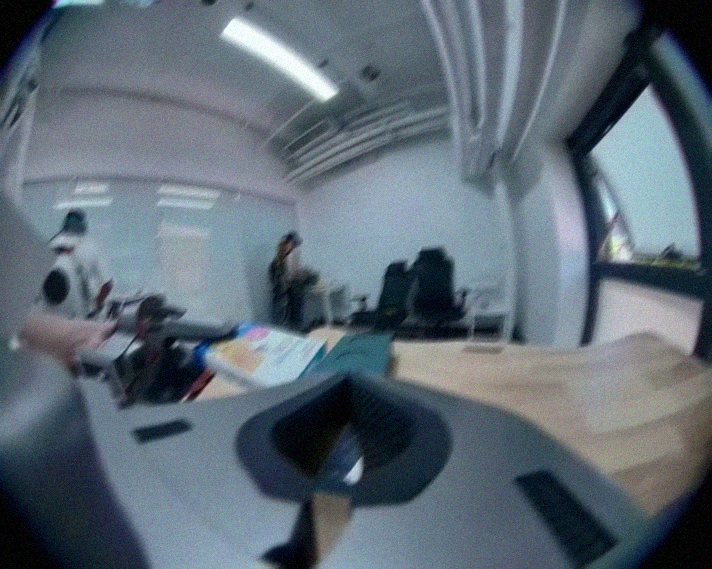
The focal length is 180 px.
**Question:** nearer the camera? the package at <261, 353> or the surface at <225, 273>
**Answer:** the package at <261, 353>

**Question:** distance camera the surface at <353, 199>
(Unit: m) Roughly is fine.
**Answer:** about 2.8 m

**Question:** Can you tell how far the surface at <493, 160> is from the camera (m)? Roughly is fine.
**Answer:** about 1.3 m

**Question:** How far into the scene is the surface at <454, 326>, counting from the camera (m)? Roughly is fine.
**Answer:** about 2.2 m

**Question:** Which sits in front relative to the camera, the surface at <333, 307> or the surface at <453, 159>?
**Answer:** the surface at <453, 159>

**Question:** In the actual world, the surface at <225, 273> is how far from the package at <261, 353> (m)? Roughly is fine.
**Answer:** about 2.7 m

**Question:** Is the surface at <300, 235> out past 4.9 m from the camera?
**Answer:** no

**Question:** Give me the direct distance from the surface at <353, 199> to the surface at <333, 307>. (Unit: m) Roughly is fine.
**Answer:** about 1.9 m

